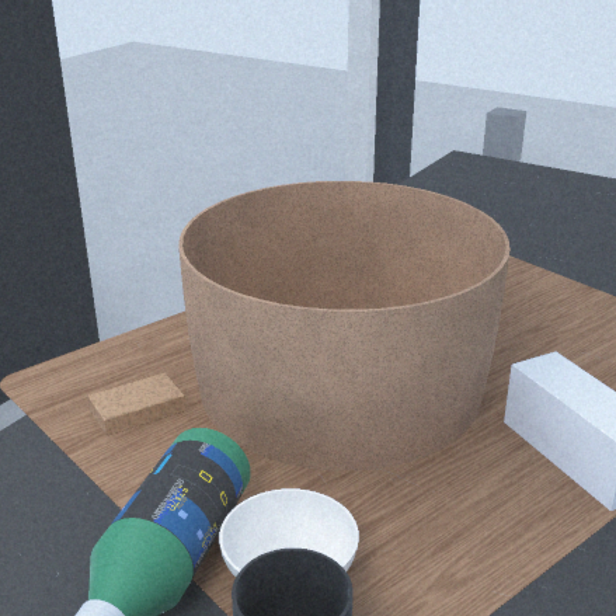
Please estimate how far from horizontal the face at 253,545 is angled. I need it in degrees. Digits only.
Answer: 43
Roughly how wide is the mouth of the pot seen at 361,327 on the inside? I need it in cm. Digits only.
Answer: 25
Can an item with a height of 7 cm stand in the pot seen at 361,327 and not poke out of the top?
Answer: yes
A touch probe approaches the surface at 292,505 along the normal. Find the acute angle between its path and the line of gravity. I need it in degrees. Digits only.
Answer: 67
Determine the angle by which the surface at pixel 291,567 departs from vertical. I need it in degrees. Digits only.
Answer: 1
